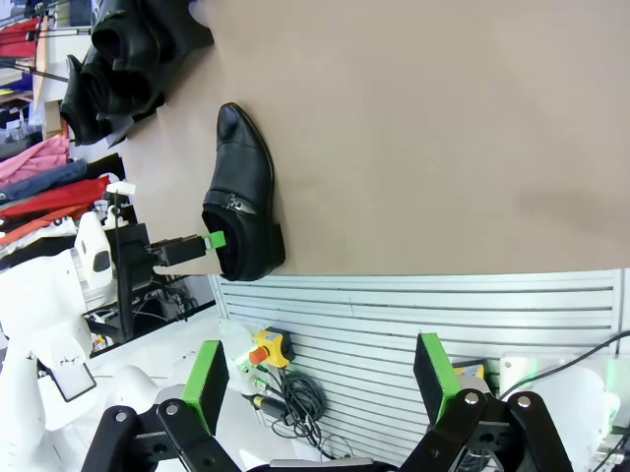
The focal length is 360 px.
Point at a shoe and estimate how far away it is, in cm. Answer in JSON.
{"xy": [239, 197], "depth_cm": 49.8}
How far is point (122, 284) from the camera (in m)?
0.408
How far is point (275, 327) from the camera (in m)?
0.888
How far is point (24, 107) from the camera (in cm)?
444.1
